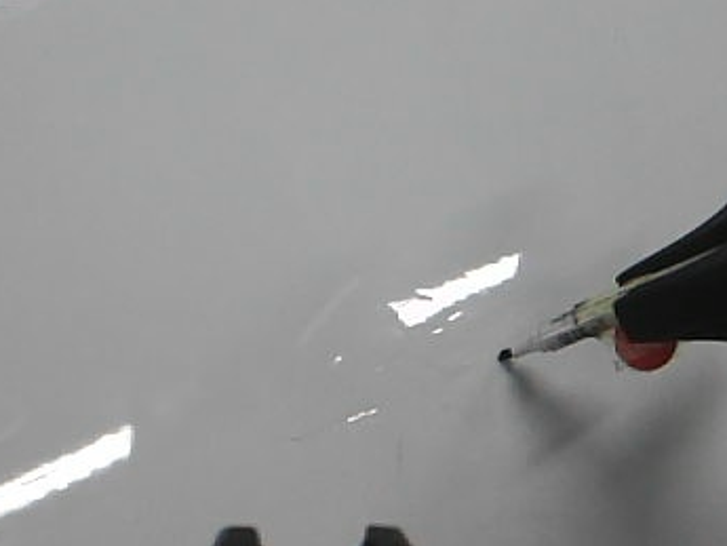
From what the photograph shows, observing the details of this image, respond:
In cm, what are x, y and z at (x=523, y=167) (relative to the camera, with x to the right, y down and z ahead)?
(8.3, -5.5, 54.7)

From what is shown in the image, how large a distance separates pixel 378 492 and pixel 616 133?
26.1 centimetres

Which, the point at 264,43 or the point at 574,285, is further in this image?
the point at 574,285

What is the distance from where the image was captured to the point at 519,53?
0.57 metres

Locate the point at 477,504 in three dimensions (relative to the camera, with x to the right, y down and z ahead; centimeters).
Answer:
(5.2, 10.6, 47.4)

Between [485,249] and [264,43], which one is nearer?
[264,43]

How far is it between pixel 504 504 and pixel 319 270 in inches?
5.47

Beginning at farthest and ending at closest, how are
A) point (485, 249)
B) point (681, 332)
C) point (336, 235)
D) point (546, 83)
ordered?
point (546, 83) > point (485, 249) > point (336, 235) > point (681, 332)

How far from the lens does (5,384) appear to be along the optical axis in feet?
1.23

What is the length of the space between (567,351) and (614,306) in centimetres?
7.8

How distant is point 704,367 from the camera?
0.58 meters

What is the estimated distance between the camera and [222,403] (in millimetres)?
421

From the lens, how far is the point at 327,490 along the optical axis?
0.44 meters

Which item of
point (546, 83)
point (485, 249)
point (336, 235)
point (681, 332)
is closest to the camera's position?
point (681, 332)

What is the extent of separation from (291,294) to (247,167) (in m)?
0.06

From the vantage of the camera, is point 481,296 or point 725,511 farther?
point 725,511

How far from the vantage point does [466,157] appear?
0.53 m

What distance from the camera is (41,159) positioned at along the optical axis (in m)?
0.41

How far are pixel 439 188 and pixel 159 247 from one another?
154mm

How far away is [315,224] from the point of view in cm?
46.9

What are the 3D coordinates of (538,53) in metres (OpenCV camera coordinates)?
(0.094, -0.119, 0.575)

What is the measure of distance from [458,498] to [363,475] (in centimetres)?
5.1

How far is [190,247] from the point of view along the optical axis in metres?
0.43
